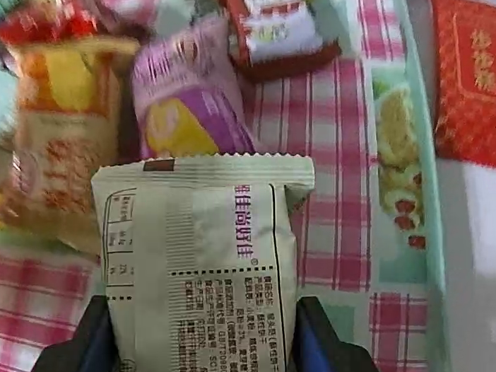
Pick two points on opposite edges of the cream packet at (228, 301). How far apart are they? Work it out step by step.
Physical size ≈ 5.0 cm
Edges: (108, 307), (300, 298)
Size in pixels = √((300 − 108)² + (307 − 298)²) = 192 px
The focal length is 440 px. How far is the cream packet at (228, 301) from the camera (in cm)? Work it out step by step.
Distance from the camera = focal length × physical size ÷ size in pixels = 440 × 5.0 ÷ 192 = 11.5 cm
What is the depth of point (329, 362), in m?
0.09
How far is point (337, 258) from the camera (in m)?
0.18
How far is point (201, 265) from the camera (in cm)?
11.1
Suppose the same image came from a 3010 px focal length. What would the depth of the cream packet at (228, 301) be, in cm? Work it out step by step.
Distance from the camera = focal length × physical size ÷ size in pixels = 3010 × 5.0 ÷ 192 = 78.4 cm
